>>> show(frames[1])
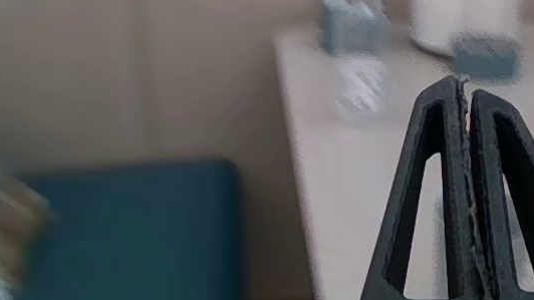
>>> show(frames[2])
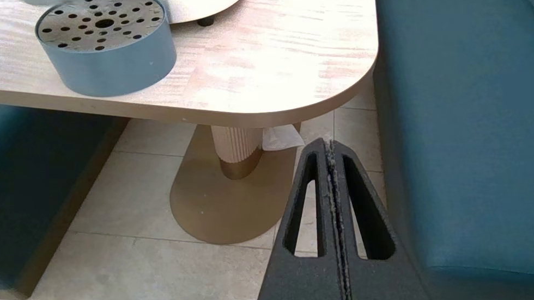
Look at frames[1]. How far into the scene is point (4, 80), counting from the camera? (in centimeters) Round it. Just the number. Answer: 140
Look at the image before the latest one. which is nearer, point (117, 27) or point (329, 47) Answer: point (329, 47)
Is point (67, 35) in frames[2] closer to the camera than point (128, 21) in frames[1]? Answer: Yes.
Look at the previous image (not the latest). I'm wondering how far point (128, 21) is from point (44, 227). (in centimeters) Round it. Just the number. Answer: 43
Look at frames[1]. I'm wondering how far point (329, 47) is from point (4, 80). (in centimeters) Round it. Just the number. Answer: 65
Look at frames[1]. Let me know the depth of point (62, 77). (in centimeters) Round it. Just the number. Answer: 141
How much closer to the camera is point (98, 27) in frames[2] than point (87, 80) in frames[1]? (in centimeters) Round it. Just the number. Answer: 107
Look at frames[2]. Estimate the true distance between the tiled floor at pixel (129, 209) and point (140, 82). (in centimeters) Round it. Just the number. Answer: 87
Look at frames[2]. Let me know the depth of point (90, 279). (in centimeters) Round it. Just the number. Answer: 99
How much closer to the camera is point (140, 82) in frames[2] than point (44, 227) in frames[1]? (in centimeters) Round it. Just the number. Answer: 87
